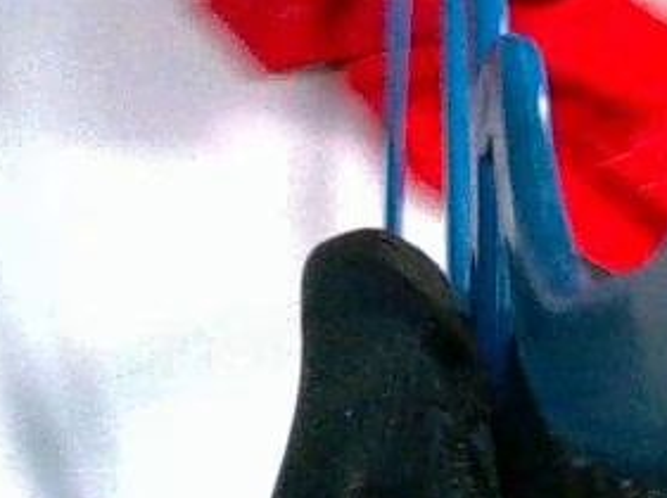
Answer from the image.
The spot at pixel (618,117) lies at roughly 31.3cm from the camera.
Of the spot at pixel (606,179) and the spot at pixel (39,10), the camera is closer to the spot at pixel (39,10).
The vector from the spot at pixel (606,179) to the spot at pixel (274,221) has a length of 12.4cm.
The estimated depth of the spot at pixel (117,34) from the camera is 25.9cm.
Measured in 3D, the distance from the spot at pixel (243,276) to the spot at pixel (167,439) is 4.8cm.
